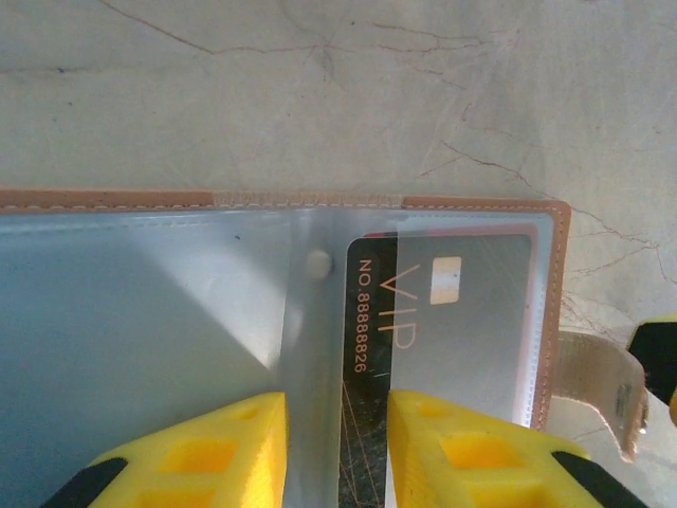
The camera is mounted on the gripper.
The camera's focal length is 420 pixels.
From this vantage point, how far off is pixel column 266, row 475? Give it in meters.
approx. 0.069m
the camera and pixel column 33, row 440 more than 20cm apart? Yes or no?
no
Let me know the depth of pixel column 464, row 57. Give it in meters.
approx. 0.102m
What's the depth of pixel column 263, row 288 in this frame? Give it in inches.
approx. 3.4in
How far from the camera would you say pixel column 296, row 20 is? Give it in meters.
approx. 0.083m
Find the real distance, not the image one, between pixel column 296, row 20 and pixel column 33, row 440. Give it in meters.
approx. 0.092m
